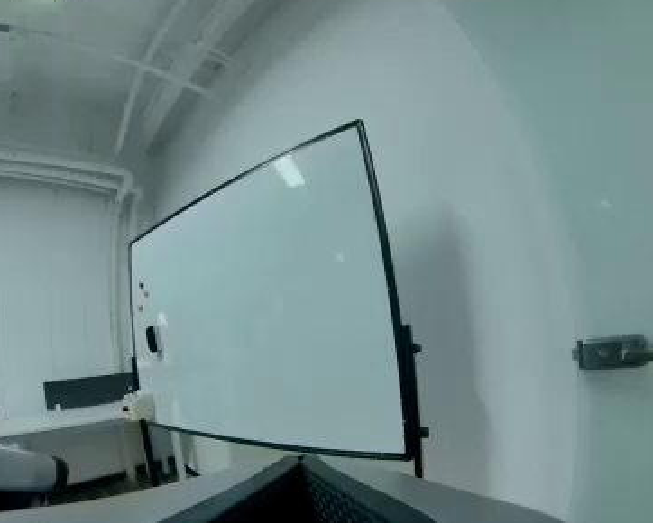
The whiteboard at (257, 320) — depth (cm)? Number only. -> 78.5
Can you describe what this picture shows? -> A large black-framed whiteboard stands in a pale room, with a desk to the left and pipes and beams overhead.
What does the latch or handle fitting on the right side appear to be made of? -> It appears to be made of metal.
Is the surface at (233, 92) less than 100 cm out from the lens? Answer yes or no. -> no
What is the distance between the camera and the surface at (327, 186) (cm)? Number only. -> 76.3
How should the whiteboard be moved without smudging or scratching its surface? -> Hold it by the frame and move slowly.
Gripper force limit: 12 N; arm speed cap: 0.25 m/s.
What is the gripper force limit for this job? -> The gripper force limit is 12 N.
